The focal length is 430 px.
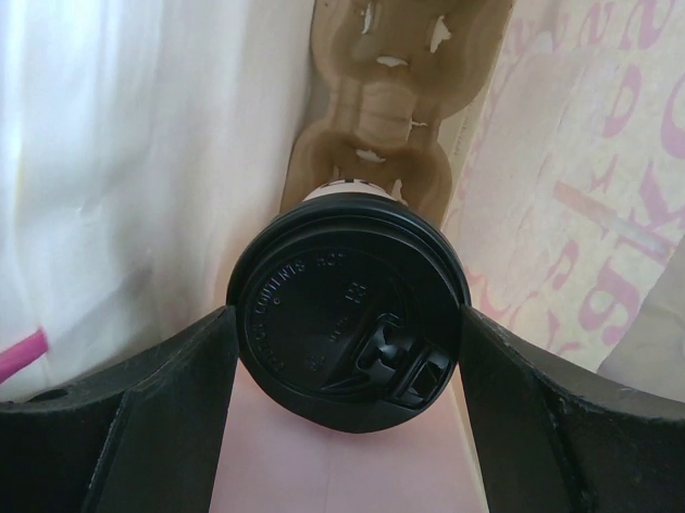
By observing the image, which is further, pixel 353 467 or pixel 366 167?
pixel 366 167

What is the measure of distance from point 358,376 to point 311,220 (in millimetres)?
57

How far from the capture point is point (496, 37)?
22.5 centimetres

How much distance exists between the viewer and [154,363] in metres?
0.092

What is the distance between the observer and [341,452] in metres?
0.168

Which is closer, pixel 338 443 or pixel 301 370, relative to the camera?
pixel 301 370

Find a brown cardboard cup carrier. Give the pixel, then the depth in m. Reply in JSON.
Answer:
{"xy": [376, 115], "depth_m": 0.241}

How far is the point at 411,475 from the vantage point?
0.159m

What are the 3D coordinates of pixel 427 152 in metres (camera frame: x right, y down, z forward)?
(0.050, -0.061, 0.252)

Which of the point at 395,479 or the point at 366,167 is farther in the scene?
the point at 366,167

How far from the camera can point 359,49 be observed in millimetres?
228

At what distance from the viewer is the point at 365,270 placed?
0.459 feet

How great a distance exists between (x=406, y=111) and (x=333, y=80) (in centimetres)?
4.4

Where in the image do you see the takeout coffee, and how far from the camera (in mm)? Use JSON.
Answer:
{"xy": [349, 315], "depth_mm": 145}

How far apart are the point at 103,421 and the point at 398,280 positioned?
94 millimetres

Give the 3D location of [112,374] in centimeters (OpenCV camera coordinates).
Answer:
(-4.6, 2.4, 8.6)

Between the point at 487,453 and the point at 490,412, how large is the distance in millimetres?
13

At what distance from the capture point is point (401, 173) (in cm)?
25.8

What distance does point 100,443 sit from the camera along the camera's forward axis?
6.5cm
